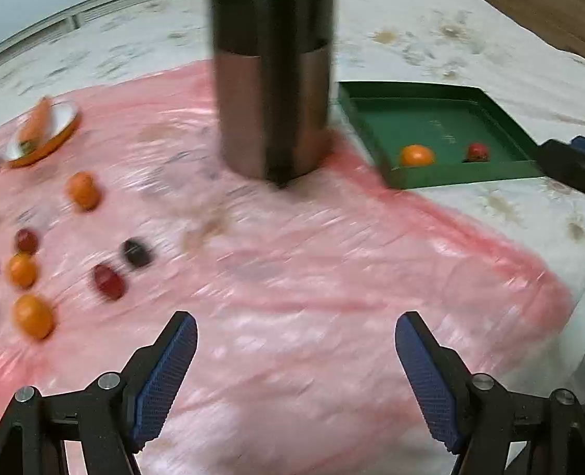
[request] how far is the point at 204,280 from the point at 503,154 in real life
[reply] about 46.9 cm
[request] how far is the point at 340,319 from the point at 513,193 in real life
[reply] about 30.4 cm
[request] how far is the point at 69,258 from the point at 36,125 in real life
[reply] about 30.6 cm
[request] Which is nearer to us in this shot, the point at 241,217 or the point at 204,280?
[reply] the point at 204,280
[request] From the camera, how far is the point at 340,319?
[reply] about 23.7 cm
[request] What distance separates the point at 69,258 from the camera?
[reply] about 28.1 cm
